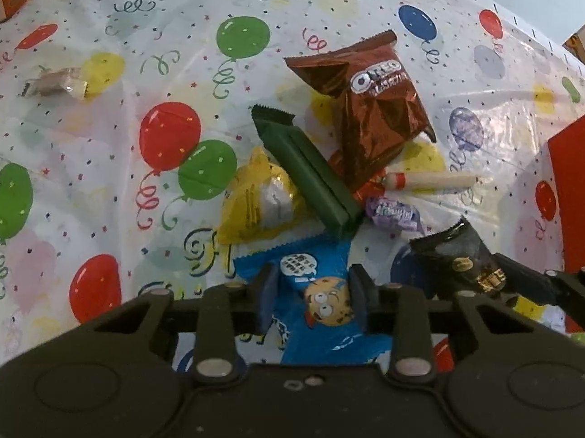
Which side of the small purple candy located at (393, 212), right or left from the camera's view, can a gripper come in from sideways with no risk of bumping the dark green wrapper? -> right
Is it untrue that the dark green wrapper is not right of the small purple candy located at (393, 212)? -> no
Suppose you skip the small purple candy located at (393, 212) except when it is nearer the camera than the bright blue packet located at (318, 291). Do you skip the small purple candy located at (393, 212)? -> yes
